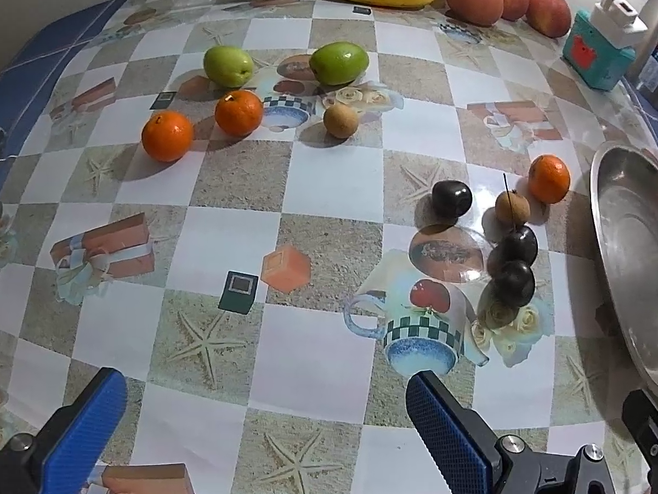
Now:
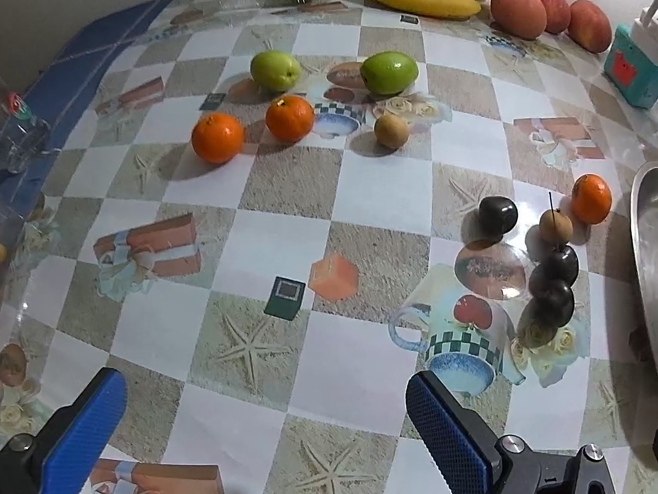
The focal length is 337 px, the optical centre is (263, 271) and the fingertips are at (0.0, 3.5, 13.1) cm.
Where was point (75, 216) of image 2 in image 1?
[32, 222]
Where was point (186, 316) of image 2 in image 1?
[142, 316]
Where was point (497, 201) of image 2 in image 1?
[450, 185]
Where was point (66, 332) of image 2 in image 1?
[28, 340]
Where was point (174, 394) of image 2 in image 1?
[136, 394]
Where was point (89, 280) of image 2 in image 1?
[47, 286]
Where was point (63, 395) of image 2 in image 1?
[30, 404]
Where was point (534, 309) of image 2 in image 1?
[493, 291]
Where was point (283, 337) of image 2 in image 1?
[238, 331]
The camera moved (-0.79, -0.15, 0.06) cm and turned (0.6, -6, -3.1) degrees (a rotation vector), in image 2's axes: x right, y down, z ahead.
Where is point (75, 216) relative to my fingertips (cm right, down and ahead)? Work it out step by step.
Match in image 1: (32, 222)
Lens distortion: too large to triangulate
Estimated depth ~ 27.6 cm
Right of the camera ~ -17.5 cm
Down from the camera ~ -5.1 cm
From the fingertips = (right, down, depth) - fingertips = (-17.5, -5.1, 27.6) - (0.0, 3.5, 13.1) = (-17.5, -8.6, 14.5) cm
Between the fingers? no
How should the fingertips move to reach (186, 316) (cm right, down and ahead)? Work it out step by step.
Match in image 1: (142, 316)
Lens distortion: small
With the camera's turn undone = (142, 316) rotated by (-0.6, 6, 3.1) degrees = (178, 313)
Shift in x = 178 - 186 = -8 px, too small to triangulate
Estimated depth ~ 21.4 cm
Right of the camera = (x - centre x) * depth / focal length = (186 - 263) * 21.4 / 337 = -4.9 cm
Down from the camera = (y - centre y) * depth / focal length = (316 - 271) * 21.4 / 337 = 2.9 cm
From the fingertips = (right, down, depth) - fingertips = (-4.9, 2.9, 21.4) - (0.0, 3.5, 13.1) = (-4.9, -0.6, 8.3) cm
Between the fingers? no
